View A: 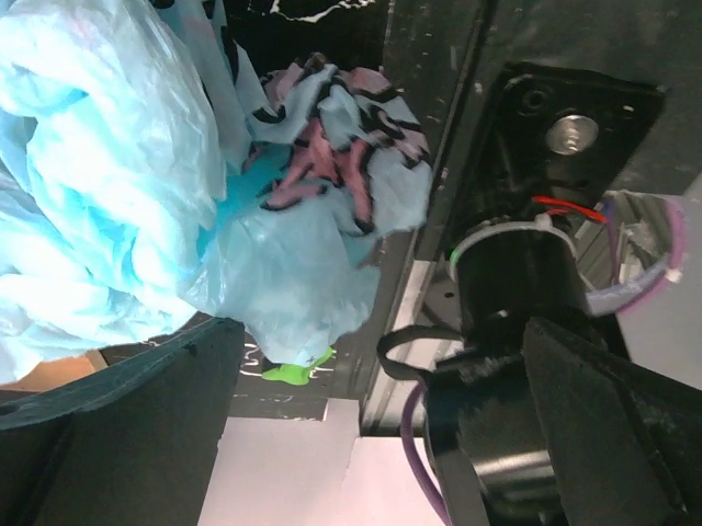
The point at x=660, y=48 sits seventeen centimetres from the camera.
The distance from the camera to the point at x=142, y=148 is twelve centimetres.
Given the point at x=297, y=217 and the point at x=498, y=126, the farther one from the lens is the point at x=498, y=126.
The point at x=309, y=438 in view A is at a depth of forty-nine centimetres.
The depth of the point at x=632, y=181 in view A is twenty-two centimetres.
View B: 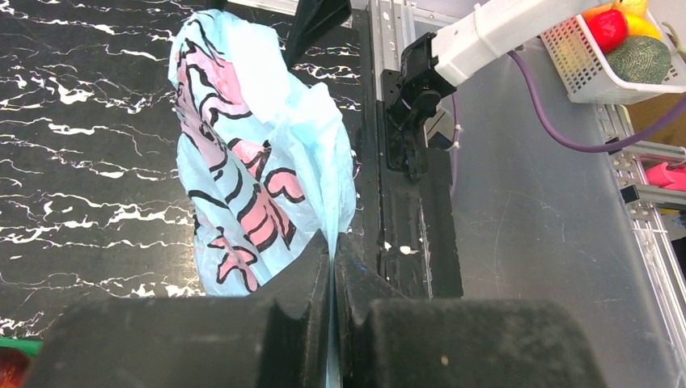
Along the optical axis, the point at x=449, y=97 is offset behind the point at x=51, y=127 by twenty-one centimetres.
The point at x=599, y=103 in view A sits nineteen centimetres from the camera.
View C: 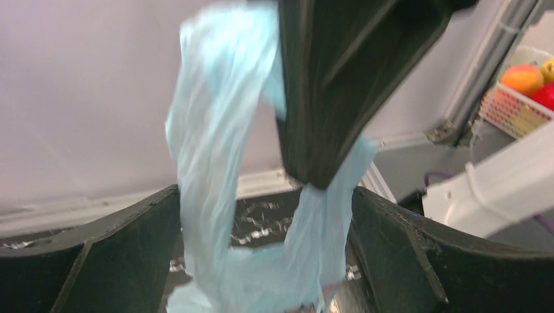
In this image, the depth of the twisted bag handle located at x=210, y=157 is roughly eleven centimetres.
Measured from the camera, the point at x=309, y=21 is eight centimetres away.
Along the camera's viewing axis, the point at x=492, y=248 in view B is fifty-five centimetres out.
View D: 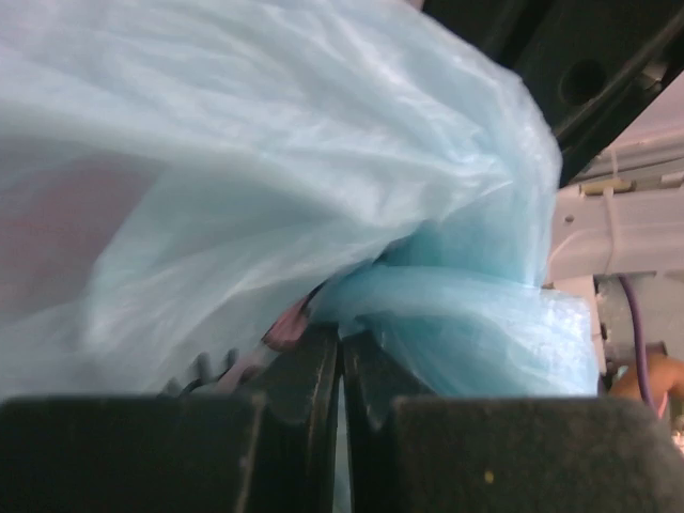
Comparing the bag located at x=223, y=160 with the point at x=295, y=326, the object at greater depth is the point at x=295, y=326.
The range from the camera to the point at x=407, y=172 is nine centimetres.
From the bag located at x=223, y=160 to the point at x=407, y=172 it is three centimetres.
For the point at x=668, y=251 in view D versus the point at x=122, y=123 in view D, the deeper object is the point at x=668, y=251 in view D.
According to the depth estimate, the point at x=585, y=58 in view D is ten centimetres from the camera.
